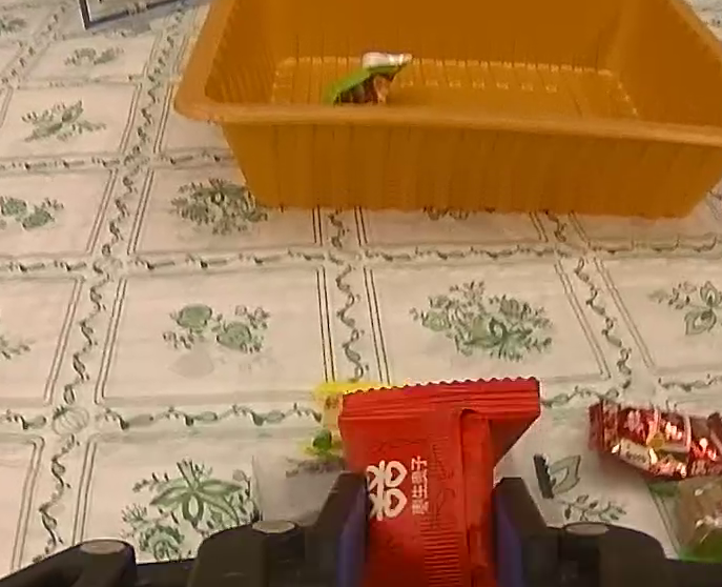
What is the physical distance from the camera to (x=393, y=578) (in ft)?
0.462

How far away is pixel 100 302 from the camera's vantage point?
0.989 feet

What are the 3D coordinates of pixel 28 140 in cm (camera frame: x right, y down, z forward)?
(-18.3, -8.3, 39.8)

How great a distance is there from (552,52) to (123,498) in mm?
378

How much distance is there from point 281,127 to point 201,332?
0.088m

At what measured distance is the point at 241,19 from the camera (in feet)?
1.281

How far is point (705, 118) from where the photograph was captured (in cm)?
36.8

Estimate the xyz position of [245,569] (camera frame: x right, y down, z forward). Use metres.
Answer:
(-0.014, 0.033, 0.089)

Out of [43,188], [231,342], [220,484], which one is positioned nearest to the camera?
[220,484]

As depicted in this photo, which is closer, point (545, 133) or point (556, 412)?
point (556, 412)

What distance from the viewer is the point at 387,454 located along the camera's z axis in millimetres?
155

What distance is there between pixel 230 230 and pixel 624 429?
0.619 ft

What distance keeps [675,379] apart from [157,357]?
0.630 ft

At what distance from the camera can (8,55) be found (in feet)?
1.589

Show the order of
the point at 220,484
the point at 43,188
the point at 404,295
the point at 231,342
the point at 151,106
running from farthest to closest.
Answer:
1. the point at 151,106
2. the point at 43,188
3. the point at 404,295
4. the point at 231,342
5. the point at 220,484

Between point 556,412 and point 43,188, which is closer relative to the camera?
point 556,412

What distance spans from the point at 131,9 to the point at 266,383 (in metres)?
0.359

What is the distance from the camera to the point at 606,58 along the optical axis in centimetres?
47.1

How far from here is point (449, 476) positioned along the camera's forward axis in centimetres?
14.7

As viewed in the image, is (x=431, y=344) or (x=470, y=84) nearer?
(x=431, y=344)

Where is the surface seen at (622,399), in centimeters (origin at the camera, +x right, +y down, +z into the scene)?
(9.3, 3.8, 26.8)

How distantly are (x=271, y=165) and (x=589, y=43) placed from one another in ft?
0.827

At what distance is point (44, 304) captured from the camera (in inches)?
11.76
